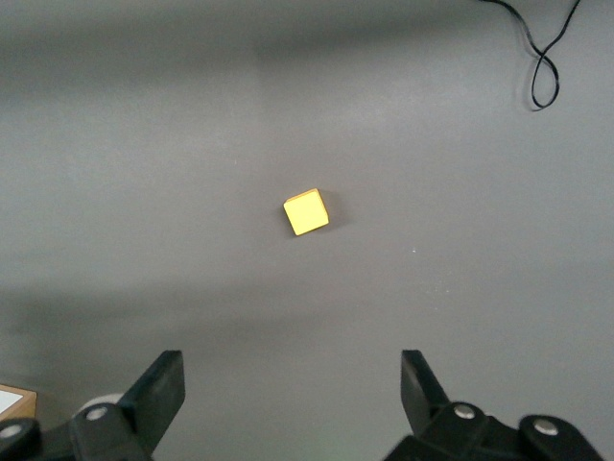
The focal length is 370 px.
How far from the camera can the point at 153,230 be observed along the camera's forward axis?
1.956 feet

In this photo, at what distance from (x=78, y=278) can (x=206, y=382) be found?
28.0 cm

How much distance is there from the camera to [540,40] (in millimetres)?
525

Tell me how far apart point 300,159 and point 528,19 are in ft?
1.240

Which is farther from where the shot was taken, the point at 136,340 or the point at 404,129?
the point at 136,340

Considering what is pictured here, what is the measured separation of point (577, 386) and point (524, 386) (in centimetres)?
8.7

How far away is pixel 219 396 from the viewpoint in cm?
64.8

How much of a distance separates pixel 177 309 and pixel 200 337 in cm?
6.1

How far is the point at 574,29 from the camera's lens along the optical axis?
20.51 inches

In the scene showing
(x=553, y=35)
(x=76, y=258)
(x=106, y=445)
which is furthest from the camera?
(x=76, y=258)

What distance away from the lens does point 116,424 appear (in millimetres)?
104

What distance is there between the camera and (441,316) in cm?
60.7

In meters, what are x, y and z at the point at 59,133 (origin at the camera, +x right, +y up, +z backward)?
(-0.390, 0.154, -0.573)

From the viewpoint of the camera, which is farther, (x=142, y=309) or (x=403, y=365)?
(x=142, y=309)

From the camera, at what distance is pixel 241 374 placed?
0.639 m

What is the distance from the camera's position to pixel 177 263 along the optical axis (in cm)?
60.5

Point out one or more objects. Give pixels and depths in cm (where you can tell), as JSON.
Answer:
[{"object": "loose black cable", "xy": [547, 67]}, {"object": "yellow block", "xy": [305, 212], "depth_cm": 53.1}]

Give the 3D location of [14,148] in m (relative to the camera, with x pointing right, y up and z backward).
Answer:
(-0.464, 0.132, -0.579)
